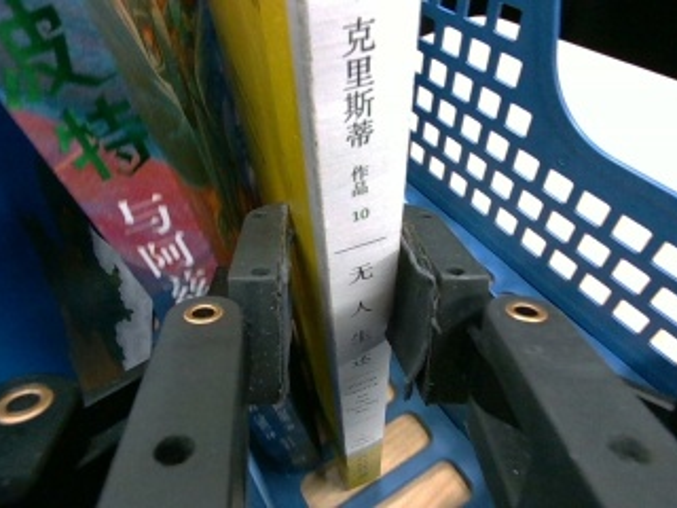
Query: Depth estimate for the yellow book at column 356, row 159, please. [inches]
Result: 2.8
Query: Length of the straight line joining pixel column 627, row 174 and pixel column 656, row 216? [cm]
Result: 1.8
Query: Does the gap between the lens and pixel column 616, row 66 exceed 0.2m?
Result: Yes.
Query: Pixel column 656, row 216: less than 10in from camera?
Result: Yes.
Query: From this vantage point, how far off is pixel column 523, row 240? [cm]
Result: 23.7
